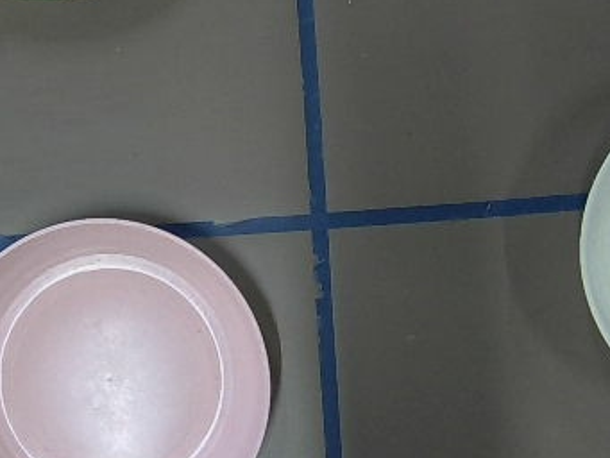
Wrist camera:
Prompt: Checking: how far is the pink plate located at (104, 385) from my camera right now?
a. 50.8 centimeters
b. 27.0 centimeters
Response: a.

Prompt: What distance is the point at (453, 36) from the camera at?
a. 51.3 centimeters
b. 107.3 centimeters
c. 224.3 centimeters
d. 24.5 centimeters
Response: a.

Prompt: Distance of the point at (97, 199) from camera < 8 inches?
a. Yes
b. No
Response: b.

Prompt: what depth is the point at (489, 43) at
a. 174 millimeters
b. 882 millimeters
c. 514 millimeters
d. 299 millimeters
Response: c.

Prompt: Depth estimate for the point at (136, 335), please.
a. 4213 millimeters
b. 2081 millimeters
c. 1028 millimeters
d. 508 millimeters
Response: d.

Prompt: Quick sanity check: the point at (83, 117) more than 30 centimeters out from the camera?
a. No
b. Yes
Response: b.

